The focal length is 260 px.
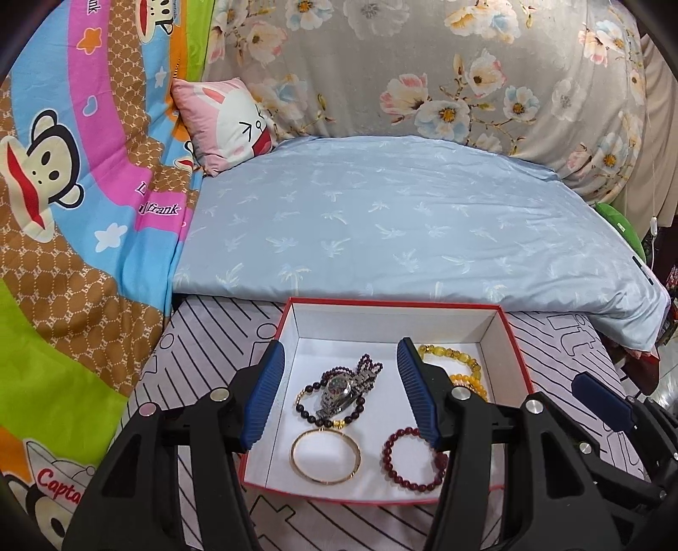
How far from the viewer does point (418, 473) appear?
0.562ft

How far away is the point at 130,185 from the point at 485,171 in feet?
3.220

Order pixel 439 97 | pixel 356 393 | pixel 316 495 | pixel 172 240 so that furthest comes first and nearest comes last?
pixel 439 97 → pixel 172 240 → pixel 356 393 → pixel 316 495

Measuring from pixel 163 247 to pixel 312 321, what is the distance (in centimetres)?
27.6

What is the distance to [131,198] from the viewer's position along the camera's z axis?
35.0 cm

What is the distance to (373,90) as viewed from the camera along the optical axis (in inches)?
30.07

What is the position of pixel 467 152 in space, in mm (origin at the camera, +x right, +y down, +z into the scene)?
(491, -471, 831)

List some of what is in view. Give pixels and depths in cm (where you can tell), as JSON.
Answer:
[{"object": "pink rabbit cushion", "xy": [229, 122], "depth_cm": 64.7}, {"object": "bright cartoon blanket", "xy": [75, 212]}, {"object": "dark red bead bracelet", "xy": [412, 460]}, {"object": "silver watch", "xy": [340, 391], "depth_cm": 22.4}, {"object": "gold bangle", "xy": [326, 454]}, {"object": "folded light blue quilt", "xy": [401, 225], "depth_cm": 42.7}]

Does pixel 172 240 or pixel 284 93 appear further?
pixel 284 93

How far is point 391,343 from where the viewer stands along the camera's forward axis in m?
0.287

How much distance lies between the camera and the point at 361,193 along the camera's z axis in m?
0.528

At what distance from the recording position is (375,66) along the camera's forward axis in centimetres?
68.9

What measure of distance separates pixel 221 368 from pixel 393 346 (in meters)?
0.196

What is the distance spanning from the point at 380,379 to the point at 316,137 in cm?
93.9

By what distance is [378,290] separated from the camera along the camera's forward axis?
0.307 metres

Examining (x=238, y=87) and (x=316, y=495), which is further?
(x=238, y=87)

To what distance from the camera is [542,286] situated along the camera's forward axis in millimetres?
301

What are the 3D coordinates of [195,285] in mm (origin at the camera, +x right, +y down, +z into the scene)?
(-199, 13, 324)
